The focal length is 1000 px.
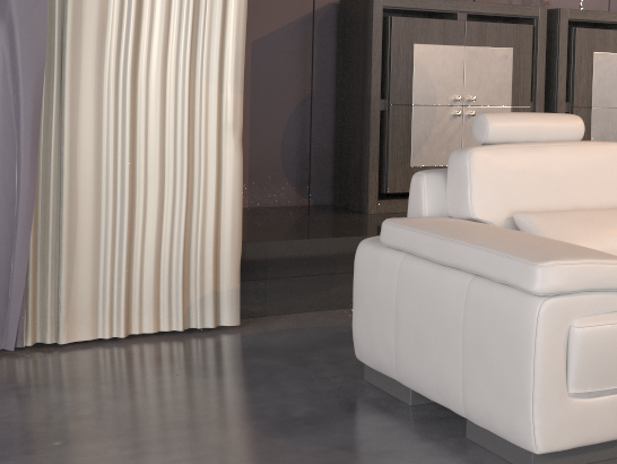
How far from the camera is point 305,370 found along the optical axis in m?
3.35

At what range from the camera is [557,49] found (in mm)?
5312

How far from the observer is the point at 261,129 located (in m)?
5.05

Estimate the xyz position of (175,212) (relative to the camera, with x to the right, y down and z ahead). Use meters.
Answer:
(-0.48, -0.08, 3.70)

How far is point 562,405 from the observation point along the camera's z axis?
97.1 inches

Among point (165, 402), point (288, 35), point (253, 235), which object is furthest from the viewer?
point (288, 35)

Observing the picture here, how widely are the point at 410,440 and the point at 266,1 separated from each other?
9.34ft

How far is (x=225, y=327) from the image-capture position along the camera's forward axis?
12.8 ft

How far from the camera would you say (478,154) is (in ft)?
10.1

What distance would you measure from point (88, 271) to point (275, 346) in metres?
0.71

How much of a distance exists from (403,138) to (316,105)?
521 millimetres

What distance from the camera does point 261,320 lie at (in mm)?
4012

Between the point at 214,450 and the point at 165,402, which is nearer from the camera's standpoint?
the point at 214,450

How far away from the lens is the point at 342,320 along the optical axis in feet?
13.2

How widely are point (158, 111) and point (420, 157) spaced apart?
1.77m

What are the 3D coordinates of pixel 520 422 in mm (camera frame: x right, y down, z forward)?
(516, 460, 2477)

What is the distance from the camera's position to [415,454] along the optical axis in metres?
2.63

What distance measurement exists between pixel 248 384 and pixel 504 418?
0.95 meters

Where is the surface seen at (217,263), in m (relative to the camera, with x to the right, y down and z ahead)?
(-0.34, 0.11, 3.81)

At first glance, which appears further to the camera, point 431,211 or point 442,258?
point 431,211

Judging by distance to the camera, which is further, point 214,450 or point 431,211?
point 431,211

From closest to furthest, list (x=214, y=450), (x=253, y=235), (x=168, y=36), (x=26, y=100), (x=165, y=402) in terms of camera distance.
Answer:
(x=214, y=450)
(x=165, y=402)
(x=26, y=100)
(x=168, y=36)
(x=253, y=235)

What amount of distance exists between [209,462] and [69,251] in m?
1.24
